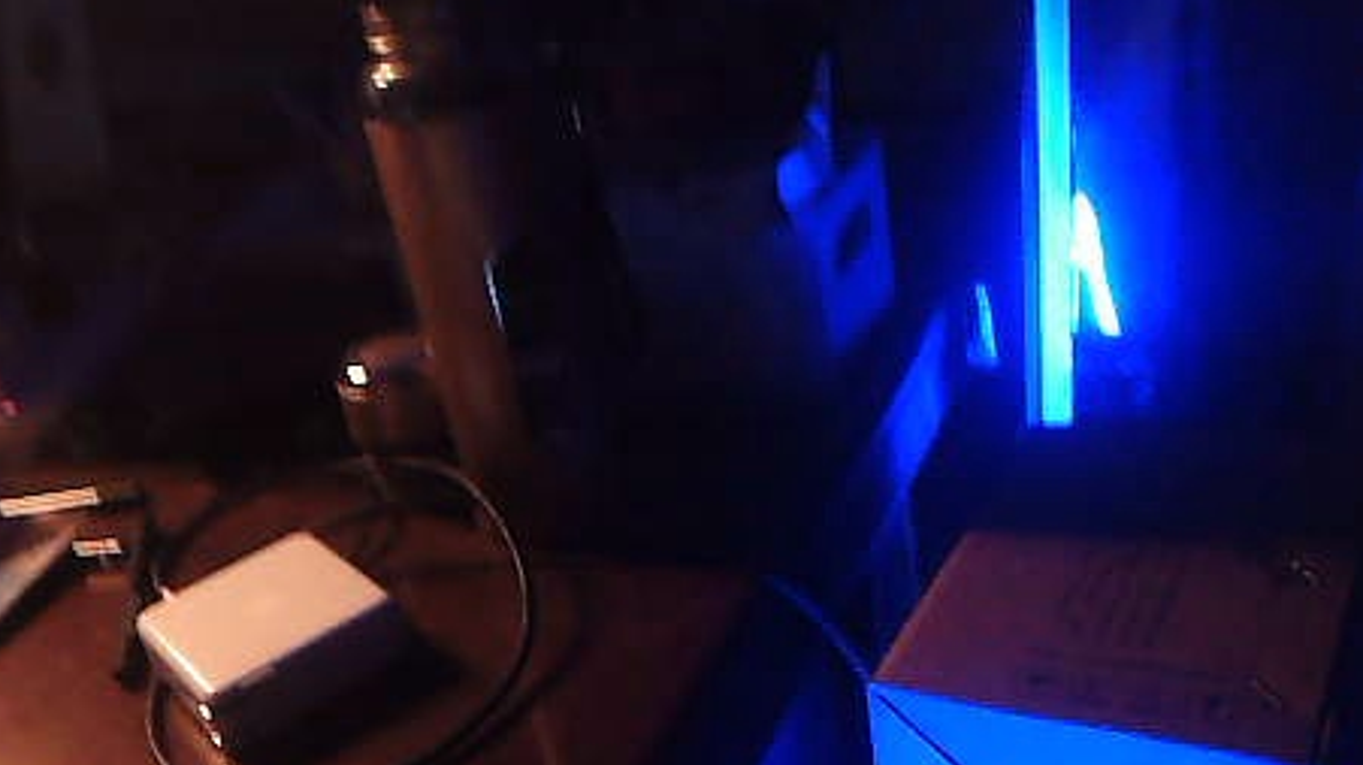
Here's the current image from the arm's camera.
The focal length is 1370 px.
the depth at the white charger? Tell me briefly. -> Somewhere near 0.498m.
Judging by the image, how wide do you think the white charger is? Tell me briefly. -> Around 0.082m across.
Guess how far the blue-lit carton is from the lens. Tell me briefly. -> Approximately 0.366m.
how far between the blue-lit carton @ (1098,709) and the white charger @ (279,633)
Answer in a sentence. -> I get 0.273m.
